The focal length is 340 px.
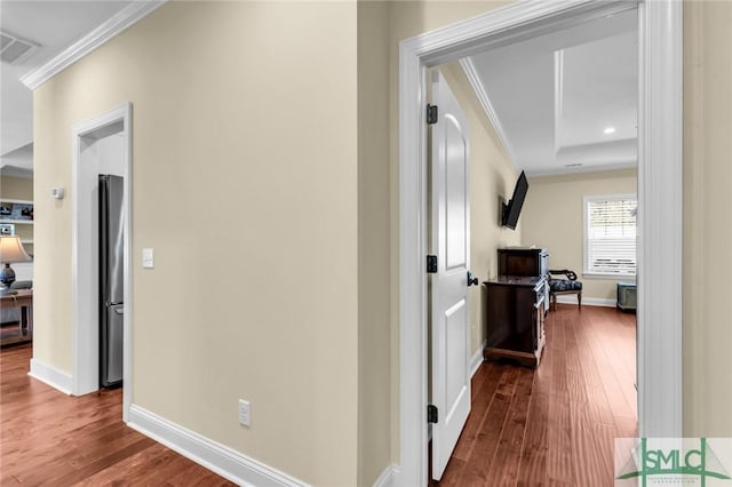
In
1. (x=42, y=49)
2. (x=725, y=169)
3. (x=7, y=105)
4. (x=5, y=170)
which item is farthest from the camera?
(x=5, y=170)

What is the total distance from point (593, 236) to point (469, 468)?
20.7 feet

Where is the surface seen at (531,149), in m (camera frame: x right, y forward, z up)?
(2.49, 5.18, 1.42)

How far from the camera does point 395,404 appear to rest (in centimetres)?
162

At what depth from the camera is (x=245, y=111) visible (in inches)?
67.6

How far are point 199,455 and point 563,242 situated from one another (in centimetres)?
706

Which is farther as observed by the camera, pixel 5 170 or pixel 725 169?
pixel 5 170

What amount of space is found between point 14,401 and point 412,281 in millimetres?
3241

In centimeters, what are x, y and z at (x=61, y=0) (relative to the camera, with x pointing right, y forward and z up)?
(-190, 214, 151)

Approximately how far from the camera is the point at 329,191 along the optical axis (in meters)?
1.45

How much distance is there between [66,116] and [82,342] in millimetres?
1827

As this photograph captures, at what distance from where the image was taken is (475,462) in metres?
1.86

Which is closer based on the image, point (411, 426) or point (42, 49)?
point (411, 426)

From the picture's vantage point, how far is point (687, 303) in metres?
1.13

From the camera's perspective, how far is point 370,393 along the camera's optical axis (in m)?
1.46

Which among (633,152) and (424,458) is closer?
(424,458)

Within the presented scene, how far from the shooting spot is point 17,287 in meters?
4.90

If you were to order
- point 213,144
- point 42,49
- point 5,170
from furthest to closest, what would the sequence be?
1. point 5,170
2. point 42,49
3. point 213,144

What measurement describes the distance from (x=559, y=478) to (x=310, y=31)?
2.44 meters

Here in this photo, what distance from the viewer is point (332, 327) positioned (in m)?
1.44

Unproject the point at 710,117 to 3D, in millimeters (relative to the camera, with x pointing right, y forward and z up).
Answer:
(1102, 1100, 404)

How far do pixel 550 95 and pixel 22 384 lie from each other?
5.42m

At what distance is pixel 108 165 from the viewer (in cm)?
295
